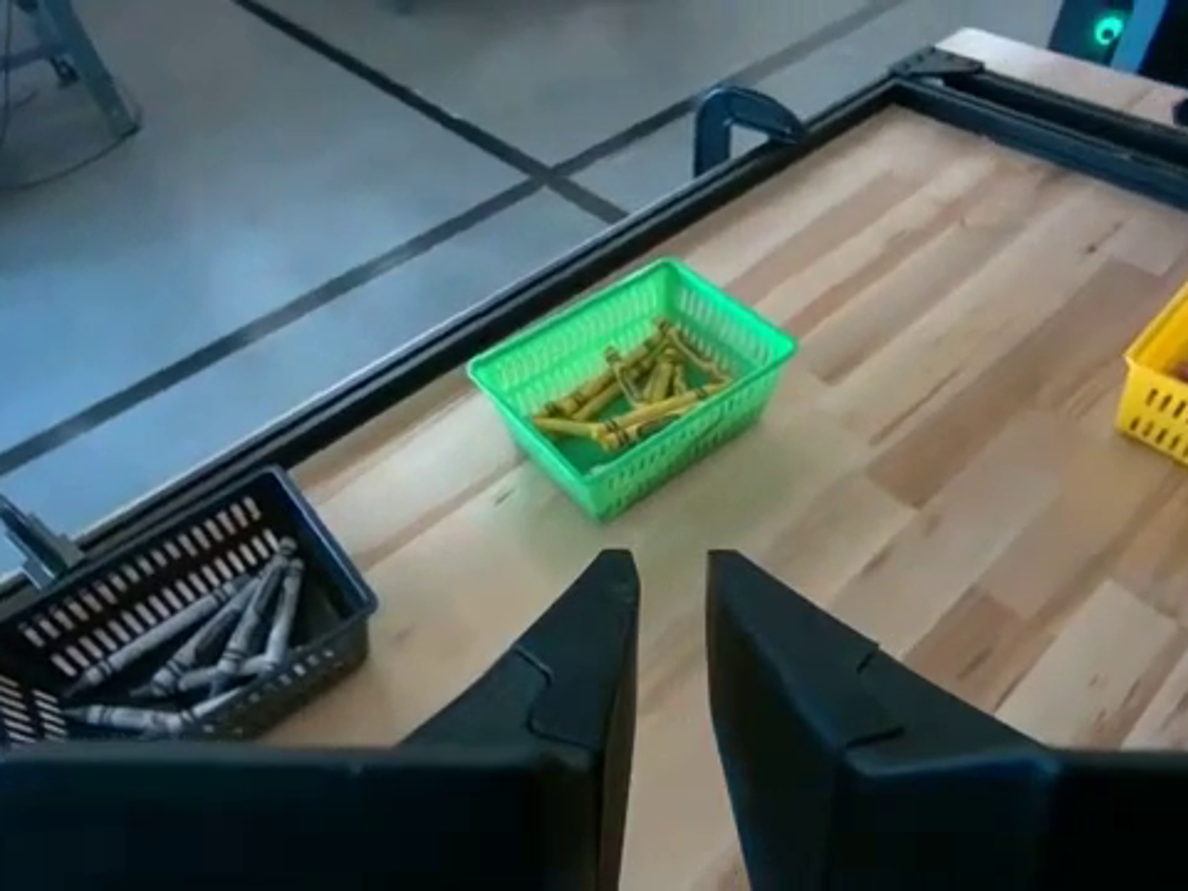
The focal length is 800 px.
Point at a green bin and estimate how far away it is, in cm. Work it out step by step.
Position in the image: (545, 360)
Edge pixels: (591, 298), (697, 457)
Apparent size = sqrt((697 - 591)^2 + (457 - 298)^2) = 191 px
Real size: about 11.5 cm
Depth = focal length * real size / apparent size = 800 * 11.5 / 191 = 48.2 cm
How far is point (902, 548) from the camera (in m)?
0.417
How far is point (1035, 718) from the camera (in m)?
0.354
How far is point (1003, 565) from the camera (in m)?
0.406
